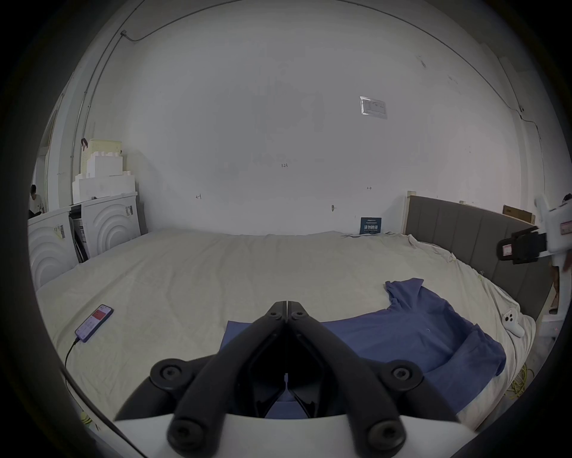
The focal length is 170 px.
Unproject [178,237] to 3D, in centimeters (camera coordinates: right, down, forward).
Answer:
(-71.9, 5.1, 97.1)

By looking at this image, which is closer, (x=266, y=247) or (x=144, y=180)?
(x=266, y=247)

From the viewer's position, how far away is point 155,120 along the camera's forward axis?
0.96 metres

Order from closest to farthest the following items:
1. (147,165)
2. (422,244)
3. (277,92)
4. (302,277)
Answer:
(302,277) → (422,244) → (277,92) → (147,165)

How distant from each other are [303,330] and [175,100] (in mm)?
1695

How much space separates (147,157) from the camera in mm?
1054

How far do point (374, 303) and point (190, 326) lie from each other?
19.85 inches

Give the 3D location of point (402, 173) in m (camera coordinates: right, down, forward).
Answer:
(0.899, -0.435, 1.058)

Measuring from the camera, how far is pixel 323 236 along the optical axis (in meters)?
1.09

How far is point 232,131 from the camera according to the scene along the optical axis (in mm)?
1022

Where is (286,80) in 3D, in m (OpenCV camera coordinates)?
(-0.003, -1.079, 0.910)

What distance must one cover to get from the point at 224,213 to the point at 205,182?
0.28 metres

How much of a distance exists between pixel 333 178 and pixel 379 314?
929mm

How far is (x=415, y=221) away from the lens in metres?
0.94

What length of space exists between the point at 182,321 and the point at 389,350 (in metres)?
0.50

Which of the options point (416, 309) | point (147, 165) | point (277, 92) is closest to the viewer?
point (416, 309)

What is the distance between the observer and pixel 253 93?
0.94m

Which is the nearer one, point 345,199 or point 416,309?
point 416,309

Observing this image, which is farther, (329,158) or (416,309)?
(329,158)

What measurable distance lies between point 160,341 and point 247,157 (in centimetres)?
110.8

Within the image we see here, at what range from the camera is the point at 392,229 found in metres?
1.17

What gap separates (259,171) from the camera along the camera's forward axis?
109.5 centimetres

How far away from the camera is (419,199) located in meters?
0.90
